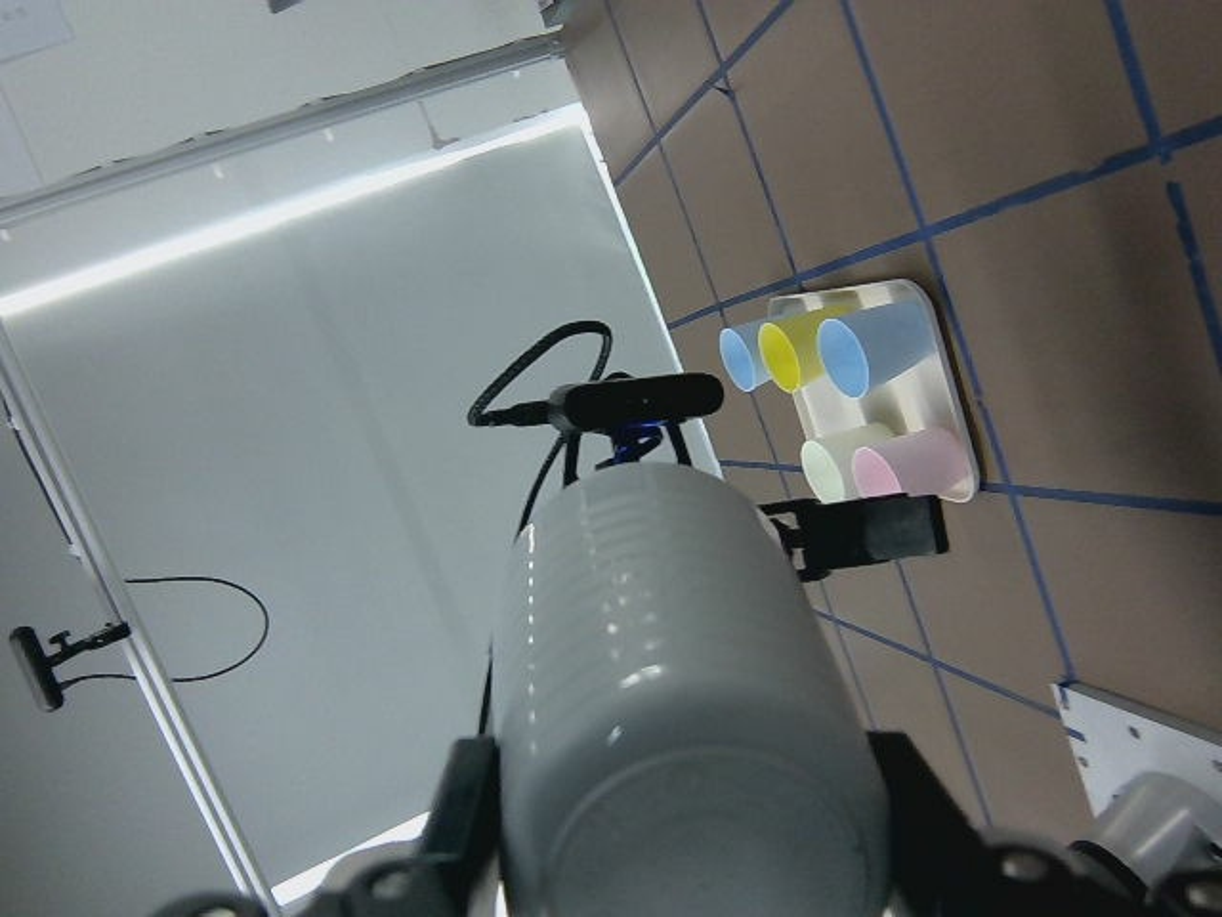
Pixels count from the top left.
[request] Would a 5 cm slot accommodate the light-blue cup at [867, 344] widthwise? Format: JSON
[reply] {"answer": false}
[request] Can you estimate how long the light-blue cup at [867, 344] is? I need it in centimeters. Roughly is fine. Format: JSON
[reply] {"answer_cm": 10}
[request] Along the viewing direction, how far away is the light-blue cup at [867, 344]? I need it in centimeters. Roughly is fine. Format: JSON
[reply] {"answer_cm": 77}
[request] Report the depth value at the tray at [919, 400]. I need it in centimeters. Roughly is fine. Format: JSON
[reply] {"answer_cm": 86}
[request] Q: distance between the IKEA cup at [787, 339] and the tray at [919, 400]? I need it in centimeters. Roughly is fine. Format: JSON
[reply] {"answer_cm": 14}
